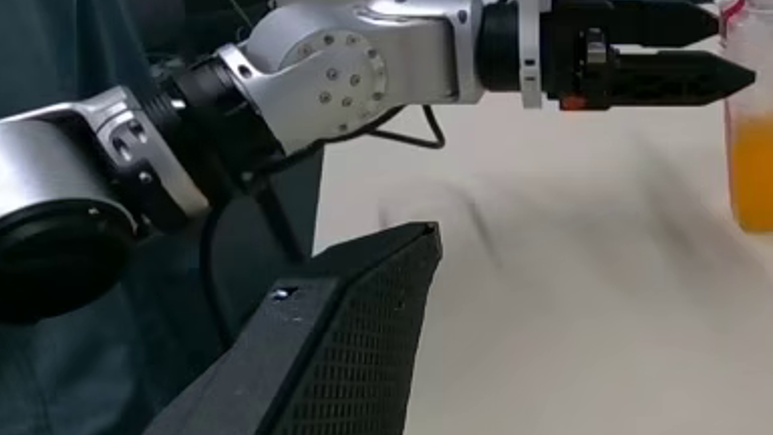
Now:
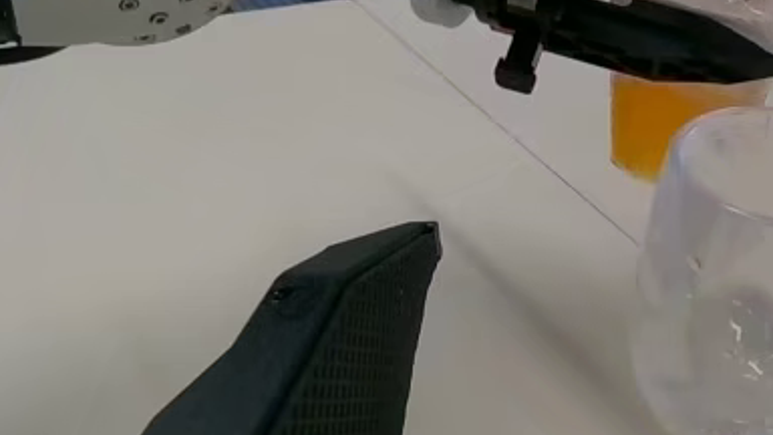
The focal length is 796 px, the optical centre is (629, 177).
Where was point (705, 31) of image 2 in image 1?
moved
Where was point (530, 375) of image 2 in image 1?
out of view
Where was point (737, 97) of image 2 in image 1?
moved
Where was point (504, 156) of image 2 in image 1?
out of view
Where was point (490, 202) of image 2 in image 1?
out of view
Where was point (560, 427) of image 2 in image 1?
out of view
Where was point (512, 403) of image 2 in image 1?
out of view
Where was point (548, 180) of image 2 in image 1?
out of view
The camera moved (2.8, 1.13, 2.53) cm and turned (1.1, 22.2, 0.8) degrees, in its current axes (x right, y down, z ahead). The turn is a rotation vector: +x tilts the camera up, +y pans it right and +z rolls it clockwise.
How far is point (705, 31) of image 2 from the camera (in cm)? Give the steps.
Same point in image 1: it moved, so can't triangulate
Estimated depth ≈ 24.0 cm
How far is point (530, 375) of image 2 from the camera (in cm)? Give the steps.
Same point in image 1: out of view, so can't triangulate
Estimated depth ≈ 34.6 cm
